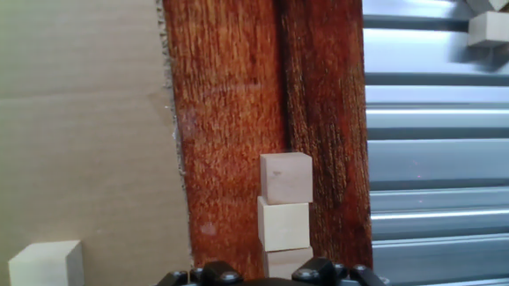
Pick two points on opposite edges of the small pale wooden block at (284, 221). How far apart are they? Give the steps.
Physical size ≈ 2.9 cm
Edges: (284, 204), (284, 249)
Size in pixels = 249 - 204 = 45 px
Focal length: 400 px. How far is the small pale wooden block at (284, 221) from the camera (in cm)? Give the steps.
Depth = focal length * physical size / size in pixels = 400 * 2.9 / 45 = 25.8 cm
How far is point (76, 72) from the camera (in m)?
0.24
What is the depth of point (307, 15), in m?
0.27
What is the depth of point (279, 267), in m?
0.26
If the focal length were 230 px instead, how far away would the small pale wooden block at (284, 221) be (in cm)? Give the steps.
Depth = focal length * physical size / size in pixels = 230 * 2.9 / 45 = 14.8 cm
